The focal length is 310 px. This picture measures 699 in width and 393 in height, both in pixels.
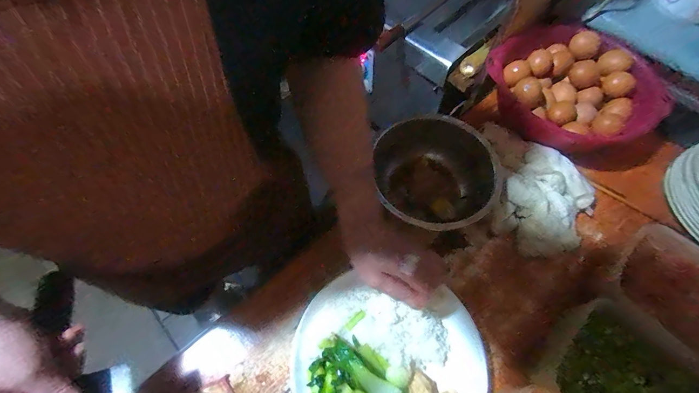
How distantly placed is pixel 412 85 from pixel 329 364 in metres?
0.701

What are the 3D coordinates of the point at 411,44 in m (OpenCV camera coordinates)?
(0.150, -0.366, 0.737)

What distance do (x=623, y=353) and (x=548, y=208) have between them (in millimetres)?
212

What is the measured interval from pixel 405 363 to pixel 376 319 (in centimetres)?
6.3

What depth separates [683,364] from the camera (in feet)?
1.189

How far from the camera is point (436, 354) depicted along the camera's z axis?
405 millimetres

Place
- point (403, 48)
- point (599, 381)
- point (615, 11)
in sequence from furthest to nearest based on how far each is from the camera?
point (403, 48) > point (615, 11) > point (599, 381)

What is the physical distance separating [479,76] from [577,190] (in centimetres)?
29.9

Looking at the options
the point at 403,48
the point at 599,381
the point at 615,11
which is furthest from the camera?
the point at 403,48

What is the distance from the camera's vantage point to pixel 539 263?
0.479 metres

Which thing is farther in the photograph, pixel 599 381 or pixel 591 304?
pixel 591 304

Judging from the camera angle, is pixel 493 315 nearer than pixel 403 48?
Yes

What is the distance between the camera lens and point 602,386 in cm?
37.7

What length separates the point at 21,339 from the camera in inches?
11.81

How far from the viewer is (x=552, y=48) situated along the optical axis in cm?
55.6

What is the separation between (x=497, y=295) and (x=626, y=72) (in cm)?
45.1

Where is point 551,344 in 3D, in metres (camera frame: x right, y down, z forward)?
(0.278, 0.203, 0.419)

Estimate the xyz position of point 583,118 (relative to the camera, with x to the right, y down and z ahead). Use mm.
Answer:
(404, -134, 522)

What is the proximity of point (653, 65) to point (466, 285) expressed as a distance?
492 mm

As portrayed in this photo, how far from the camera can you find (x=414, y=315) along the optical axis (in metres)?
0.421

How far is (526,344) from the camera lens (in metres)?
0.425

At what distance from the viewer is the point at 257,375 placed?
42.1 cm

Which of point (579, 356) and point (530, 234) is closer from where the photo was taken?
point (579, 356)
